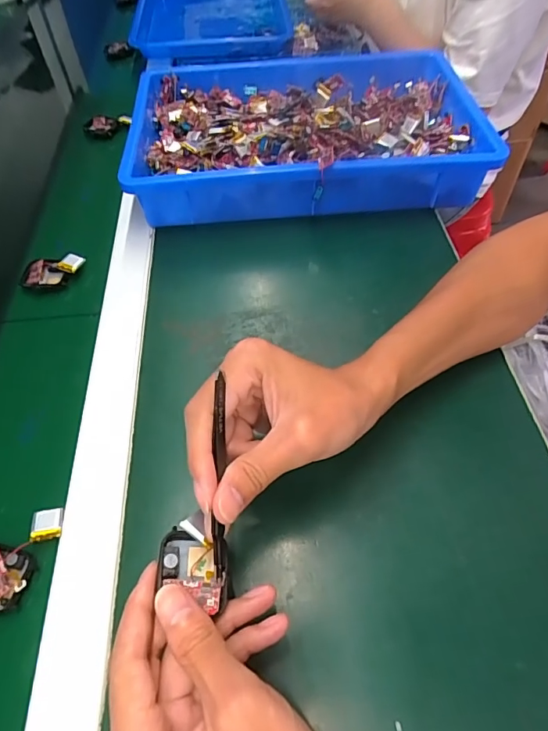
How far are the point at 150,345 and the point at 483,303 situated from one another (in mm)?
261

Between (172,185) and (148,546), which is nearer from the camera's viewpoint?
(148,546)

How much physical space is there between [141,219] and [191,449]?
320mm

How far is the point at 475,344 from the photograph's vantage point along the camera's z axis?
1.126 ft

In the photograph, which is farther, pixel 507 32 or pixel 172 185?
pixel 507 32

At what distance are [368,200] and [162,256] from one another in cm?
21.6

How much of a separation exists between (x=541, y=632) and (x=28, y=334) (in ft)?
1.477

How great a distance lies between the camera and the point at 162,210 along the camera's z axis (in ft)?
1.482

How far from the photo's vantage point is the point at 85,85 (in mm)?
1732

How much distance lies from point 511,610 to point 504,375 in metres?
0.168

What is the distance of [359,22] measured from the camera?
2.345 feet

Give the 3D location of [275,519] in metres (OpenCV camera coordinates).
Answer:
(0.000, 0.102, 0.300)

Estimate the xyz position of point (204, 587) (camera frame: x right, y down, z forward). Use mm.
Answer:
(-36, 114, 232)

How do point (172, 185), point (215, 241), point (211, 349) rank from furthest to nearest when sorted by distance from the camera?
point (215, 241) → point (172, 185) → point (211, 349)

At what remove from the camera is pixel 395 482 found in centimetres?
31.7

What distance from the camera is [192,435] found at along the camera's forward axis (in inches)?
9.26

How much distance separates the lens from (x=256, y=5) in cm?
82.3

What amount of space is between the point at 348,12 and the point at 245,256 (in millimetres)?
520

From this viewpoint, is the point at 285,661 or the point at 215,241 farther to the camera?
the point at 215,241

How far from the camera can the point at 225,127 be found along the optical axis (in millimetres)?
479

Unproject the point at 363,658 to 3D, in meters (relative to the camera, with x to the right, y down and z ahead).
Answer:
(0.049, 0.164, 0.256)

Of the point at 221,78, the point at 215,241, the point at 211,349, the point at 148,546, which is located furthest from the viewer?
the point at 221,78

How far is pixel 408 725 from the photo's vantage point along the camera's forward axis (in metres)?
0.239
